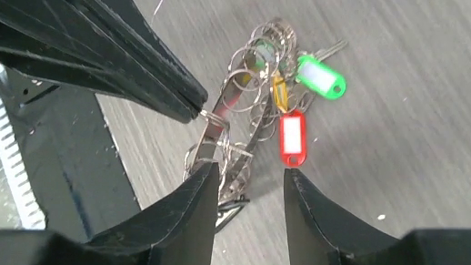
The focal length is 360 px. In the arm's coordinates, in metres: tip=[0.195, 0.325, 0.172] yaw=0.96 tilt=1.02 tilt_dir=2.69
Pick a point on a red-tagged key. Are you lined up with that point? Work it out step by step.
Red-tagged key: at (292, 122)
Where the gripper would land, going straight down: (296, 175)
Error right in the picture ≈ -0.002 m
Error up in the picture ≈ 0.044 m
Picture right, in the arm's axes = (cos(yaw), sin(yaw)) = (cos(0.96), sin(0.96)) = (0.574, 0.819)
Picture up, in the arm's axes = (-sin(yaw), cos(yaw)) = (-0.819, 0.574)
Move = error right × picture right + error up × picture up = -0.002 × (0.574, 0.819) + 0.044 × (-0.819, 0.574) = (-0.037, 0.024) m
Goal = tip + move = (0.195, 0.325) + (-0.037, 0.024) = (0.158, 0.349) m
Length of the move = √((-0.037)² + 0.024²) = 0.044 m
Lined up (within 0.02 m)? 0.044 ≥ 0.02, so no
